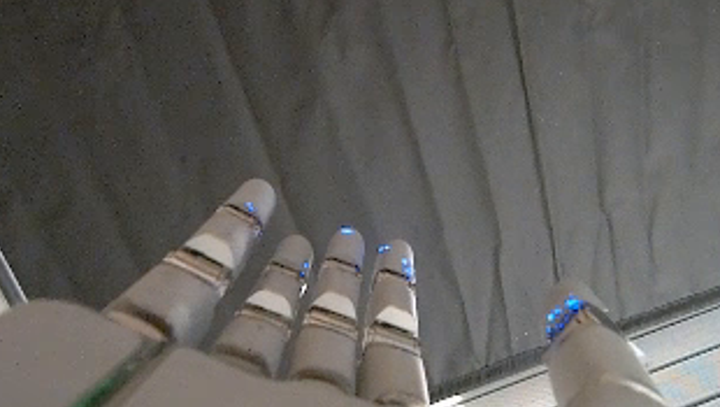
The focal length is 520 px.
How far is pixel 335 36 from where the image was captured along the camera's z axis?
0.717 metres

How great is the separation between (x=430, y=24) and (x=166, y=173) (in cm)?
40.5

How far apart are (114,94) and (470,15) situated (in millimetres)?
477

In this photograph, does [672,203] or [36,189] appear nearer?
[36,189]

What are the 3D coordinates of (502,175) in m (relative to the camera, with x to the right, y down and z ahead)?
(0.218, -0.037, 0.774)

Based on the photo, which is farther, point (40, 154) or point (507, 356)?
point (507, 356)

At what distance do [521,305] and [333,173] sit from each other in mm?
364

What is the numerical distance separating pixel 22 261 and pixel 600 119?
2.777 ft

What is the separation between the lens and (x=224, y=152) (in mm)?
737

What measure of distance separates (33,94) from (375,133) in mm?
435

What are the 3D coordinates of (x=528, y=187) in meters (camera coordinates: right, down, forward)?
(0.260, -0.022, 0.781)

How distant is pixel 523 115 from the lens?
0.757 metres

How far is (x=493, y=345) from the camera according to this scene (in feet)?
2.737

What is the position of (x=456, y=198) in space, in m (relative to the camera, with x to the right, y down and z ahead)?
(0.148, -0.005, 0.776)

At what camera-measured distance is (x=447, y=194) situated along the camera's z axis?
2.536 ft

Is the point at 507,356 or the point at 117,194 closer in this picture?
the point at 117,194

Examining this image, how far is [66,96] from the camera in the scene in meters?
0.711

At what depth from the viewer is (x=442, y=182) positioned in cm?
76.9

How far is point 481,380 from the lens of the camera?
2.774ft

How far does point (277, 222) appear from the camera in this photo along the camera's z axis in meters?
0.763

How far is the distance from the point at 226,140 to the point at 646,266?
686mm
